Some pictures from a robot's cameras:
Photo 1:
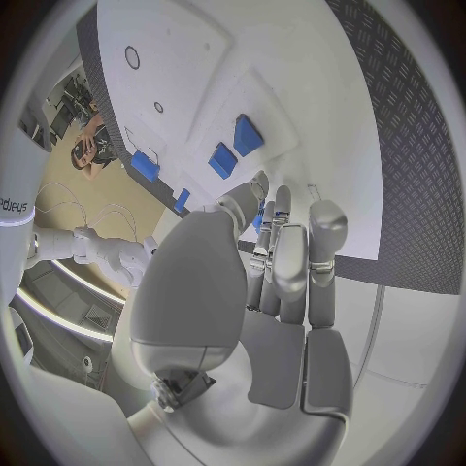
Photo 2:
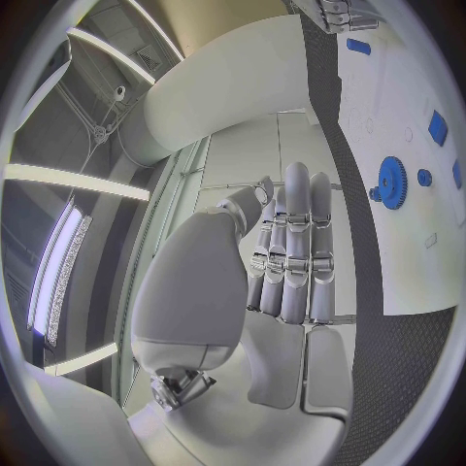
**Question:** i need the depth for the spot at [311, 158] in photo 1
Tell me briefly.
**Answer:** Roughly 8.6 centimeters from the viewpoint.

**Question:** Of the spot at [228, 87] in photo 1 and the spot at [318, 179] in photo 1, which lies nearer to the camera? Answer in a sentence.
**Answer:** That's the spot at [228, 87] in photo 1.

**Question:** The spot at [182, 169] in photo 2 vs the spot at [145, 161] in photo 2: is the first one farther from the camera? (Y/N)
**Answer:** Y.

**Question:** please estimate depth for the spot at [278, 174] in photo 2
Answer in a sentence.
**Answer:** It's roughly 106.7 centimeters from the lens.

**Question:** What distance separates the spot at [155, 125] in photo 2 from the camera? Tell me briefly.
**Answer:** Depth: 111.0 centimeters.

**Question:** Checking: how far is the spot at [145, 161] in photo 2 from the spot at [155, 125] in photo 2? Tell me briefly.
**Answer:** Straight line: 58.6 centimeters.

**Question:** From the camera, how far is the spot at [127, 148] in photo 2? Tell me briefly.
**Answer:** Approximately 131.2 centimeters.

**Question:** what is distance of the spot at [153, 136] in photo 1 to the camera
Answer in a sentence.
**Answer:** The camera is 15.0 centimeters from the spot at [153, 136] in photo 1.

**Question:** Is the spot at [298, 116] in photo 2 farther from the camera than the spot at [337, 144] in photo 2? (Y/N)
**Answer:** Y.

